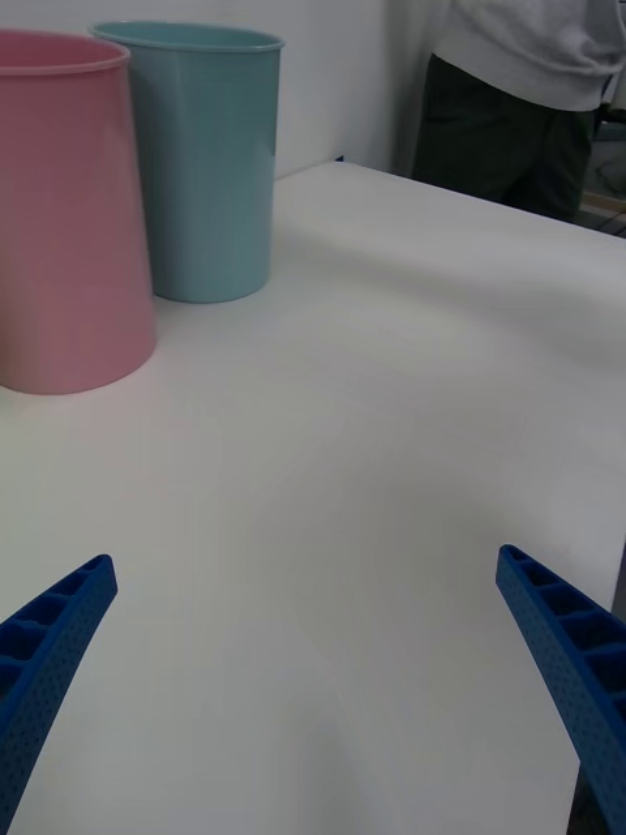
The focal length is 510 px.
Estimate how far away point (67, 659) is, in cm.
11.8
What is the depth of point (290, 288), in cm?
54.7
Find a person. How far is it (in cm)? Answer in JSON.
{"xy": [523, 91], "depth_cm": 92.8}
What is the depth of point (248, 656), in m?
0.264
